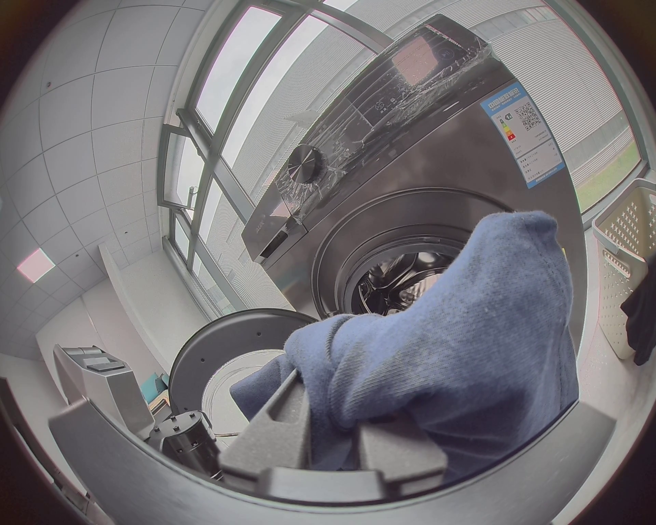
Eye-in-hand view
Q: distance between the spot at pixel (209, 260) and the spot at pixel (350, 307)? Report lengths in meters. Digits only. 2.71
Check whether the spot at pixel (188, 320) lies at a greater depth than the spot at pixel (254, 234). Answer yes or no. yes
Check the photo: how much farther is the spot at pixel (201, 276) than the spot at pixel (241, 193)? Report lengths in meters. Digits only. 1.66
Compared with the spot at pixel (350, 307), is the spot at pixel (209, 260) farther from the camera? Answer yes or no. yes
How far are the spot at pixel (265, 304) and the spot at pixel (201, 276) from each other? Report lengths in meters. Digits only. 1.99
